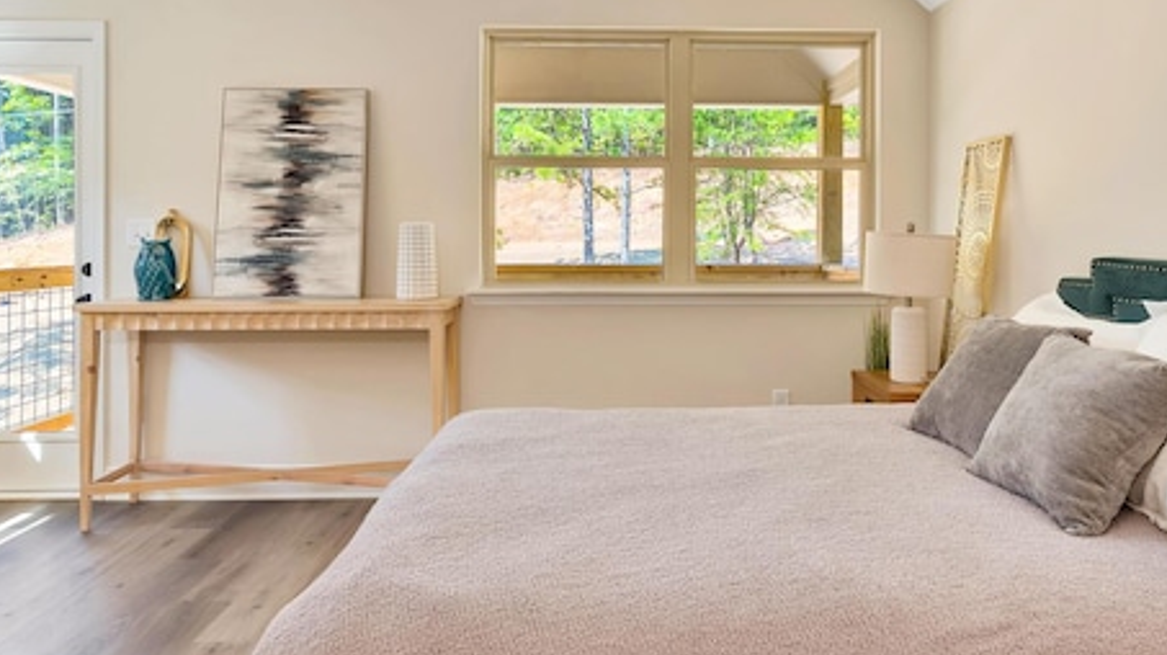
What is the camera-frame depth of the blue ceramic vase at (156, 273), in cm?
331.6
